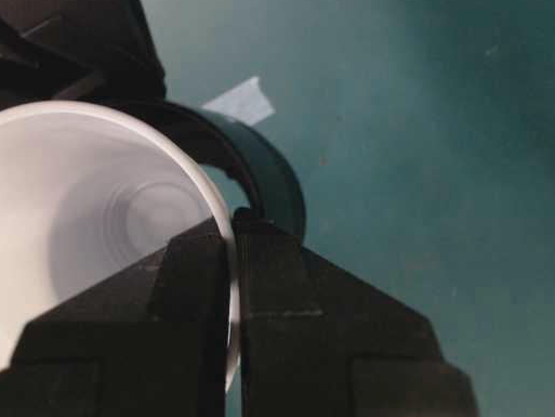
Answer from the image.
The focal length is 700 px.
Estimate depth: the surface at x=94, y=214. [cm] -> 18.5
Tell me how far into the scene the surface at x=499, y=166 sits, measured from the camera. [cm] -> 28.3
farther from camera: the surface at x=51, y=197 than the surface at x=268, y=388? Return a boolean. -> True
Which is at a greater distance from the camera, the surface at x=92, y=366 or the surface at x=233, y=26? -> surface at x=233, y=26
Report the point-to-point distance between the surface at x=233, y=26 and the surface at x=477, y=48. [cm] -> 10.1
depth of the surface at x=477, y=48
[cm] -> 28.4
